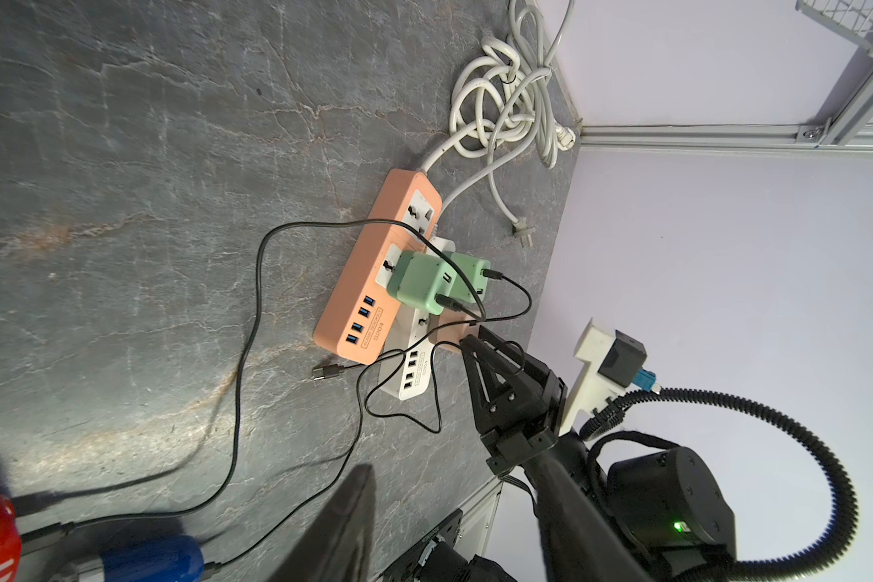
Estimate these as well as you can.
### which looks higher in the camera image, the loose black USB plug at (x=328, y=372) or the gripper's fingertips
The loose black USB plug at (x=328, y=372) is higher in the camera image.

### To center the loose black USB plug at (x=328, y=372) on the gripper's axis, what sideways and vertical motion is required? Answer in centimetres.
The gripper should go 10.6 centimetres to the left and 10.2 centimetres down.

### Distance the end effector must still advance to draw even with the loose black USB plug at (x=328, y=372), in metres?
Approximately 0.170 metres.

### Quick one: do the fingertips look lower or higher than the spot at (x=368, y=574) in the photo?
In the photo, the fingertips appear higher than the spot at (x=368, y=574).

